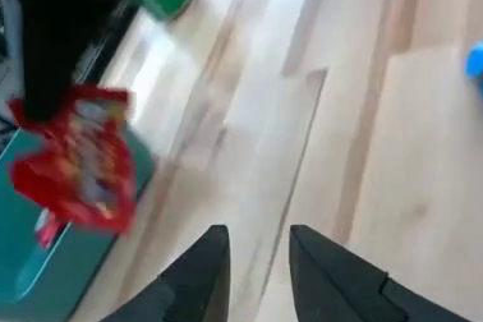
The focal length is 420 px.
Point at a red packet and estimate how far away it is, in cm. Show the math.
Pixel: (74, 178)
Edges: (71, 92), (73, 223)
Size in pixels = sqrt((73 - 71)^2 + (223 - 92)^2) = 131 px
Real size ≈ 6.4 cm
Depth = focal length * real size / size in pixels = 420 * 6.4 / 131 = 20.5 cm
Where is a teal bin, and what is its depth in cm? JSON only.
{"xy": [4, 281], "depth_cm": 40.0}
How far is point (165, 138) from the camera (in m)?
0.388
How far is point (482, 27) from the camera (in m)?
0.236
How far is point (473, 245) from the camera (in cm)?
18.3
